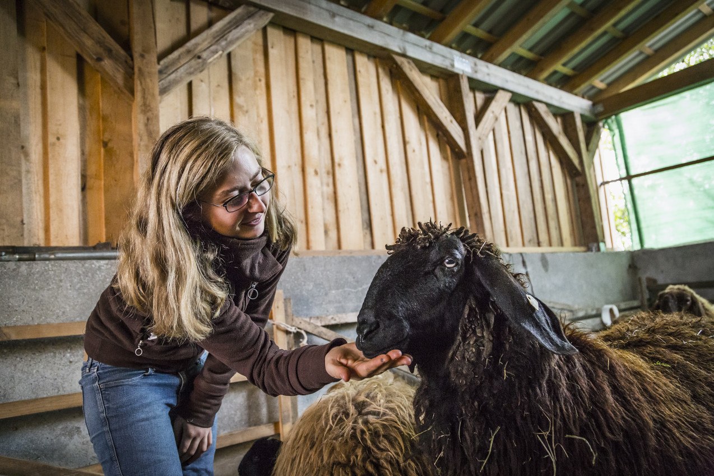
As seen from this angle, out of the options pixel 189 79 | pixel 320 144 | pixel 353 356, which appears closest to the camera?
pixel 353 356

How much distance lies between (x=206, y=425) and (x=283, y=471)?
481 millimetres

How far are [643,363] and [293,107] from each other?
4.14 meters

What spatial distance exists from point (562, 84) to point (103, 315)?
8813 millimetres

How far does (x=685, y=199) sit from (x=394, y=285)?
8.57 metres

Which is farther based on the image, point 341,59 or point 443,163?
point 443,163

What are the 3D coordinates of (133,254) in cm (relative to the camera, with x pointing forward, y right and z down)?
(173, -86, 6)

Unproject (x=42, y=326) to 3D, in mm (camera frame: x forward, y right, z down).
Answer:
(2664, -1868, 526)

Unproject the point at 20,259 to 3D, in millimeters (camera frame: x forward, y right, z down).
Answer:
(2842, -2132, 135)

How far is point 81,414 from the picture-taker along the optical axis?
117 inches

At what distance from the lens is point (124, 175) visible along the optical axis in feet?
12.3

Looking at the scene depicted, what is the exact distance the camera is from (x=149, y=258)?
1650mm

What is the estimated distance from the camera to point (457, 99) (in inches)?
255

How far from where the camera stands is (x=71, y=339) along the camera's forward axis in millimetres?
2984

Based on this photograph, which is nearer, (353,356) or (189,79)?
(353,356)

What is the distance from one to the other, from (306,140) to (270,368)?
3611 millimetres

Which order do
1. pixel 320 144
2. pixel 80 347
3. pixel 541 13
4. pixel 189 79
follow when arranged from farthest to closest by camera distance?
pixel 541 13, pixel 320 144, pixel 189 79, pixel 80 347

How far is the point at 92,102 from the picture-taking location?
3.79m

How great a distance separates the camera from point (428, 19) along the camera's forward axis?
616 centimetres

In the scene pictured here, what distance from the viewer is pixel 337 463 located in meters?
1.94

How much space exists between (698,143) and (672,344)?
758 centimetres

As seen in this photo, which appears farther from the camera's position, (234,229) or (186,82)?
(186,82)

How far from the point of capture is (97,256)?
3137 millimetres
